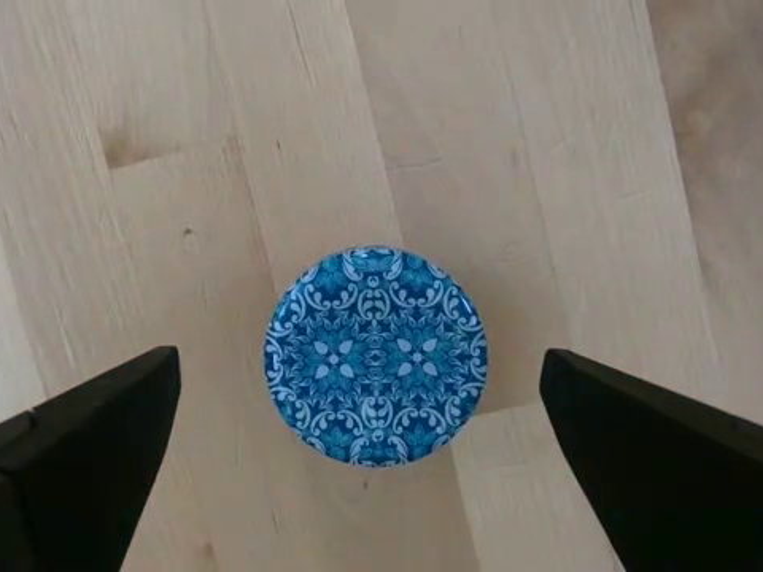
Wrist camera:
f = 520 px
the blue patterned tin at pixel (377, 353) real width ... 0.059 m
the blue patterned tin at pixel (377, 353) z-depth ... 0.140 m
